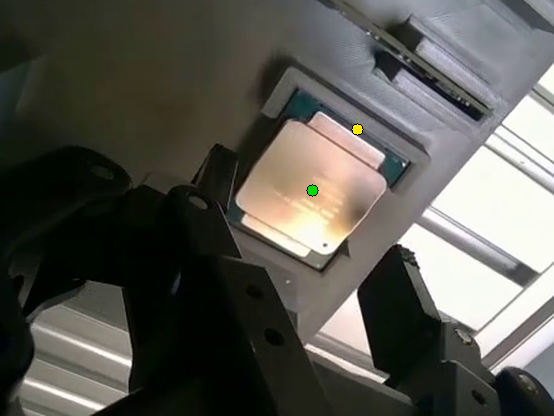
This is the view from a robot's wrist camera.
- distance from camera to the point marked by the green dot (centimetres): 16.7
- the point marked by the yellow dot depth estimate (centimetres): 16.1
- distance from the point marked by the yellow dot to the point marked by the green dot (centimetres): 2.5
